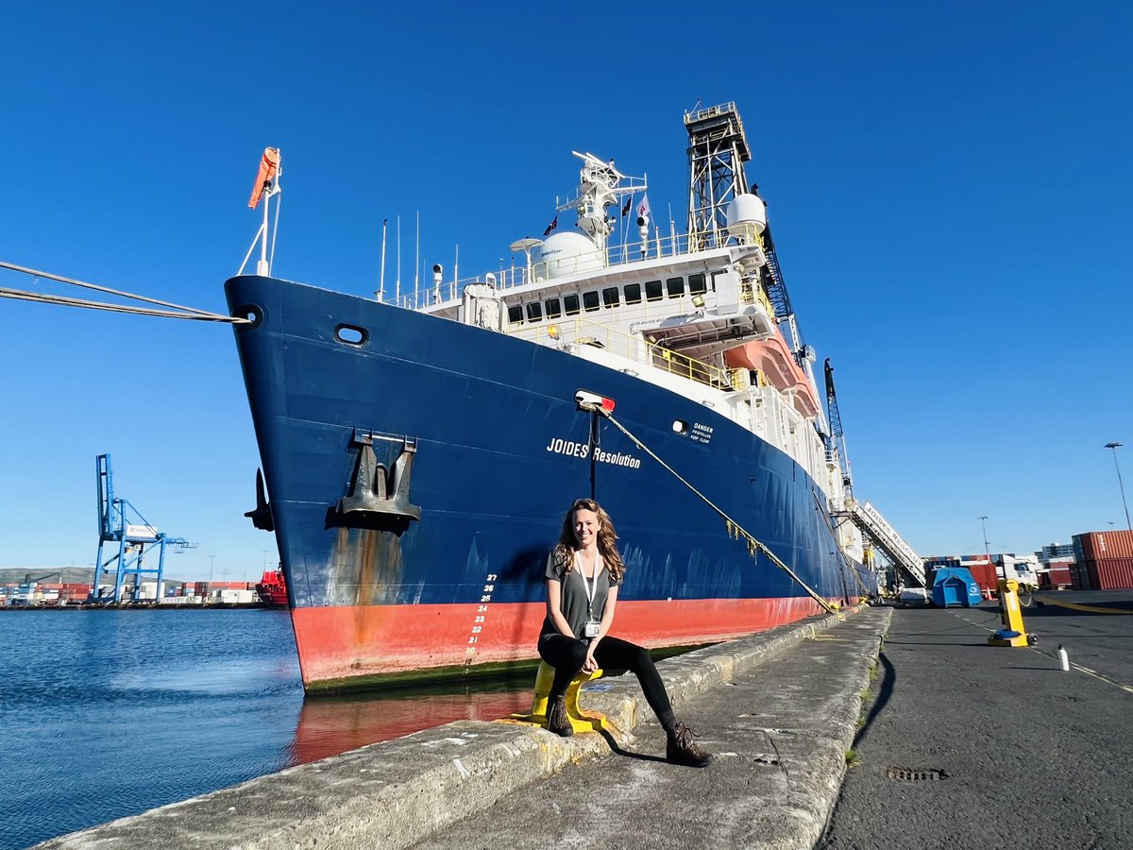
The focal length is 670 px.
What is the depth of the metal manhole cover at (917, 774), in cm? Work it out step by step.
Edge pixels: (886, 774), (948, 775)
Actual size ≈ 29.9 cm
Size in pixels = √((948 - 886)² + (775 - 774)²) = 62 px
Depth = focal length × actual size / size in pixels = 670 × 29.9 / 62 = 323.1 cm
